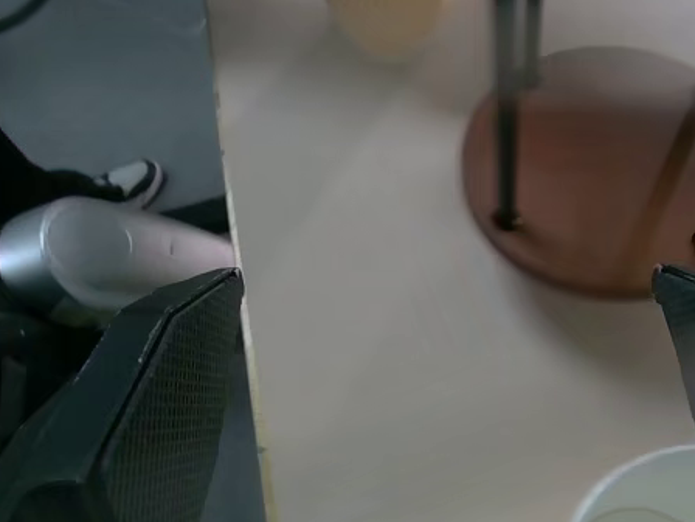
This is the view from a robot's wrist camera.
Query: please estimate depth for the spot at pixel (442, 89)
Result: 11.4 inches
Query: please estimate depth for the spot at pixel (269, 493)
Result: 9.3 inches
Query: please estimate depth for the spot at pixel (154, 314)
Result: 3.1 inches
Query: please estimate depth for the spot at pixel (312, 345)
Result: 10.0 inches
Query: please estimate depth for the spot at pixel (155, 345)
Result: 2.9 inches
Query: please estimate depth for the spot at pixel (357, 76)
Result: 12.0 inches
